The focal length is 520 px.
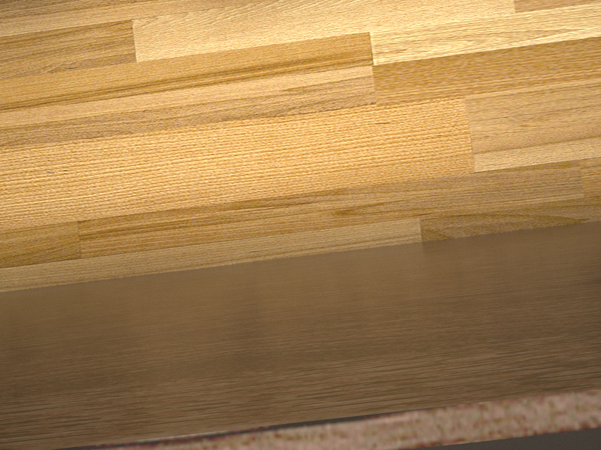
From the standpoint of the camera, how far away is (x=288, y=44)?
126 centimetres

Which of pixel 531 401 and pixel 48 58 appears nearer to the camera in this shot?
pixel 531 401

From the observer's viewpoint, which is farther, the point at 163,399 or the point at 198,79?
the point at 198,79

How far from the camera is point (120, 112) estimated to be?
1.27 m

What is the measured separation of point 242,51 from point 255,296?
0.75m

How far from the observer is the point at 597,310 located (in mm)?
422

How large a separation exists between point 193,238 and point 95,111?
392 millimetres

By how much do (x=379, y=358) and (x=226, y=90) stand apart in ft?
3.30

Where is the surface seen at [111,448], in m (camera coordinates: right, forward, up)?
(-0.10, 0.27, -0.13)

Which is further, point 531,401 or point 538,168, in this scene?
point 538,168

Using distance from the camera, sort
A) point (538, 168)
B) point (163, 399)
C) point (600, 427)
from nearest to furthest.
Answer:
point (600, 427)
point (163, 399)
point (538, 168)

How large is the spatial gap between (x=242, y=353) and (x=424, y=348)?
15 cm

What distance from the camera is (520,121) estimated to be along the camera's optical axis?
124 cm

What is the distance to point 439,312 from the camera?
19.0 inches

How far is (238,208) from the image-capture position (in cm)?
126

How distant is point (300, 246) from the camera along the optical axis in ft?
4.11

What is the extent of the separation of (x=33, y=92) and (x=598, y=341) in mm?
1313

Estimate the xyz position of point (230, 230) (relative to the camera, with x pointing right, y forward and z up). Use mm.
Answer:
(-168, 1258, -66)

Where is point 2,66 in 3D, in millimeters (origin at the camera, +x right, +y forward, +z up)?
(-733, 1278, 336)

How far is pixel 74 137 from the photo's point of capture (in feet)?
4.17

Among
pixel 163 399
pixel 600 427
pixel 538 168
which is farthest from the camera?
pixel 538 168

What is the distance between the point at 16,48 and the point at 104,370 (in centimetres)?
114

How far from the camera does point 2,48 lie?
1277 millimetres
